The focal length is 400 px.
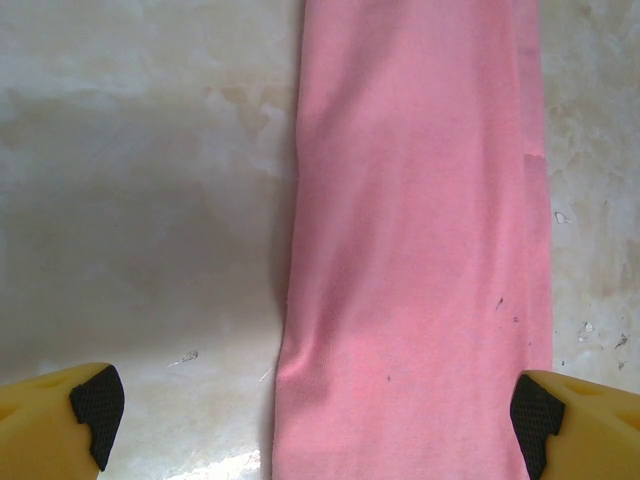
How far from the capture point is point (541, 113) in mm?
241

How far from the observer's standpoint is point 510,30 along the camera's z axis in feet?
0.766

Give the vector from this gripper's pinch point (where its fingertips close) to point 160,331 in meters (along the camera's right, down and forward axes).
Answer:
(-0.055, -0.003, 0.045)

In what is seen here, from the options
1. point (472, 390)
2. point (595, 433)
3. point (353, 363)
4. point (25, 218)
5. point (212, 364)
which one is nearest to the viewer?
point (595, 433)

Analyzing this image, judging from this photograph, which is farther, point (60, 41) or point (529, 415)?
point (60, 41)

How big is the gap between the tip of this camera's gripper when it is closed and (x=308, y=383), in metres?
0.071

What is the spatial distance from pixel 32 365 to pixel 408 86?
194mm

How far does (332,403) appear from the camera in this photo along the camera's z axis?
16.5 cm

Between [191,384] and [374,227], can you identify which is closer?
[191,384]

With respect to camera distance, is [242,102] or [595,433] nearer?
[595,433]

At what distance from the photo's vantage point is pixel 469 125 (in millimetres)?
213

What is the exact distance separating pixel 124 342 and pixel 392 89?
16.1 cm

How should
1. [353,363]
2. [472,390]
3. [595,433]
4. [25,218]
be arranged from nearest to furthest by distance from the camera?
[595,433] < [25,218] < [353,363] < [472,390]

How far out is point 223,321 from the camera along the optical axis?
5.86 inches

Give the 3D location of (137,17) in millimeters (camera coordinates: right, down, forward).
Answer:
(-64, -83, 142)

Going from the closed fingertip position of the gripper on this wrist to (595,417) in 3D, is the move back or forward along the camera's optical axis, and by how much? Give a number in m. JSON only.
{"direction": "back", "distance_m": 0.026}

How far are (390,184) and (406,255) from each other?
0.035 m

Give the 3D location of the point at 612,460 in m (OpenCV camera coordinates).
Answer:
(0.049, 0.036, 0.064)

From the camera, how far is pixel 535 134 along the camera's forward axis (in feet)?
0.778

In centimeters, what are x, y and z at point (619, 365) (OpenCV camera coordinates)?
(20.3, 8.1, 25.8)

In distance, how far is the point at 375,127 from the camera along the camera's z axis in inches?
7.28

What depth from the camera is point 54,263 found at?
12.7 cm

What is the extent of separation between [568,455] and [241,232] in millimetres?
120

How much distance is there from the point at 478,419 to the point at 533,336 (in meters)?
0.060

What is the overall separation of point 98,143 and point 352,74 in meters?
0.112

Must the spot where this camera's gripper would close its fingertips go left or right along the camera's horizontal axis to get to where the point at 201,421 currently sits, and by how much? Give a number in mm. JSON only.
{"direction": "left", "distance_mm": 42}

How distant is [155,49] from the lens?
14.5cm
